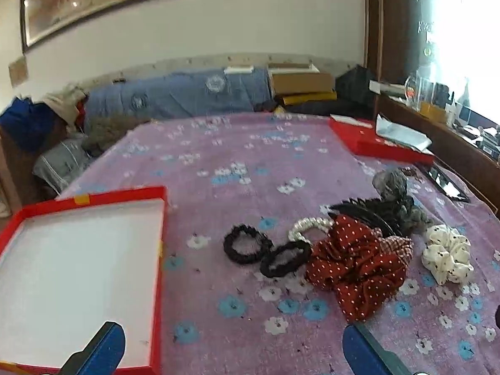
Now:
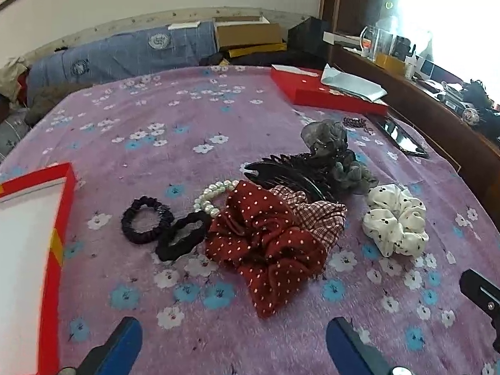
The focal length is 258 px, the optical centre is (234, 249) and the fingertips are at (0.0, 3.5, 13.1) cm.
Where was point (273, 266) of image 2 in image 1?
[367, 282]
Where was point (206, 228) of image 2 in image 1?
[308, 253]
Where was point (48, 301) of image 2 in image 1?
[158, 305]
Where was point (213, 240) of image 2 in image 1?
[315, 263]
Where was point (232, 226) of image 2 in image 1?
[330, 251]
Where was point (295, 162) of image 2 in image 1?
[368, 205]
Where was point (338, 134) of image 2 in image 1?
[401, 182]
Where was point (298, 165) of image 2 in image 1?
[371, 208]
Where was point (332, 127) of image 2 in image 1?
[396, 176]
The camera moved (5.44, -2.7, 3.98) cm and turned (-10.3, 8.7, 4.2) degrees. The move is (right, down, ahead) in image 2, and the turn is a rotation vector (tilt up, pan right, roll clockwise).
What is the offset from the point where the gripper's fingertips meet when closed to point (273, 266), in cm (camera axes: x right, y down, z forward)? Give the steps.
Same point in image 1: (367, 282)
Lens distortion: too large to triangulate
Estimated depth ≈ 16.8 cm
Right of the camera = (x - centre x) × depth / focal length = (273 - 234) × 16.8 / 258 = 2.5 cm
Down from the camera = (y - centre y) × depth / focal length = (266 - 249) × 16.8 / 258 = 1.1 cm
From the fingertips = (right, down, depth) - fingertips = (2.5, 1.1, 16.8) - (0.0, 3.5, 13.1) = (2.5, -2.4, 3.7) cm
Would the fingertips close on that exact spot? no
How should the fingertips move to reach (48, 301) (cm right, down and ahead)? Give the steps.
Same point in image 1: (158, 305)
Lens distortion: too large to triangulate
Estimated depth ≈ 16.4 cm
Right of the camera ≈ -14.9 cm
Down from the camera ≈ 4.1 cm
From the fingertips = (right, down, depth) - fingertips = (-14.9, 4.1, 16.4) - (0.0, 3.5, 13.1) = (-14.9, 0.6, 3.3) cm
Would the fingertips close on that exact spot? no
